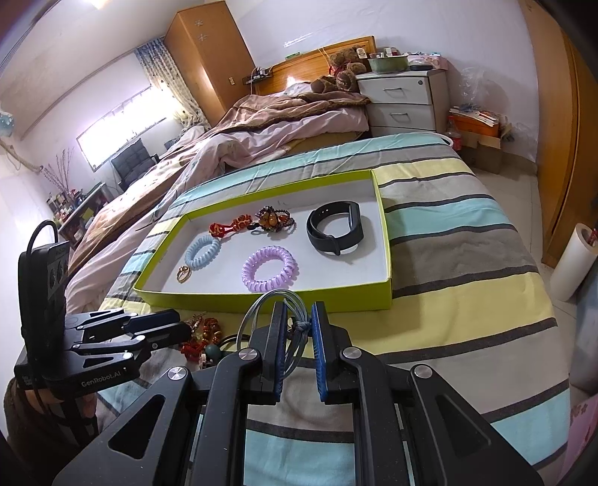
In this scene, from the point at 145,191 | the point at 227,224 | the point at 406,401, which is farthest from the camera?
the point at 145,191

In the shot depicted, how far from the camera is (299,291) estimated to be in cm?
14.8

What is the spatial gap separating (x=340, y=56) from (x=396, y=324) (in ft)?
5.022

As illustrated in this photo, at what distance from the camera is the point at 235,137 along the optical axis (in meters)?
0.852

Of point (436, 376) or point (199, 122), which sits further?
point (199, 122)

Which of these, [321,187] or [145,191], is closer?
[321,187]

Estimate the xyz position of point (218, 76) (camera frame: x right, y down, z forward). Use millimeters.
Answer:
(-813, -1717, 1805)

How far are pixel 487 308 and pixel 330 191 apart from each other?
203 mm

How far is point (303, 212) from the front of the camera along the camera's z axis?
27.1 centimetres

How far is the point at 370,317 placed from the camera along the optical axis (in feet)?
0.498

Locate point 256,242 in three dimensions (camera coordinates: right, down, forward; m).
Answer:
(-0.048, -0.001, 0.259)

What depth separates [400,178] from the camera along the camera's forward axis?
0.262m

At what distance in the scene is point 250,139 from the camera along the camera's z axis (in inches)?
34.96

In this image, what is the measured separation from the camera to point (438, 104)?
0.850 meters

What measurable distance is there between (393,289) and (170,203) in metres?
0.709

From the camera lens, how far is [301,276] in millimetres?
200

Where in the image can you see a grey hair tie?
(257, 318)

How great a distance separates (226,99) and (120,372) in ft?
8.282
